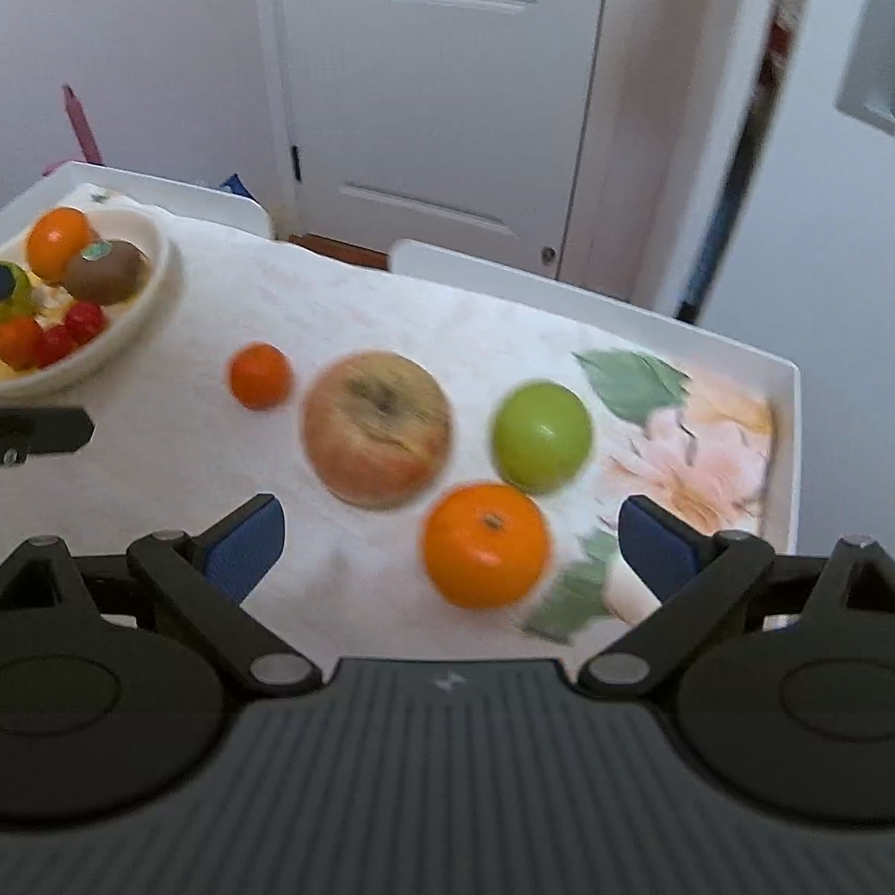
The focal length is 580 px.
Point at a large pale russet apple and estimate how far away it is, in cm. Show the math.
Position in the image: (377, 429)
Opposite edges: (376, 351), (376, 510)
Size in pixels = 510 - 351 = 159 px
Real size ≈ 7.3 cm
Depth = focal length × real size / size in pixels = 580 × 7.3 / 159 = 26.6 cm
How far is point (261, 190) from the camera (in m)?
1.481
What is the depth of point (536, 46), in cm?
101.4
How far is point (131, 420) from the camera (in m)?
0.307
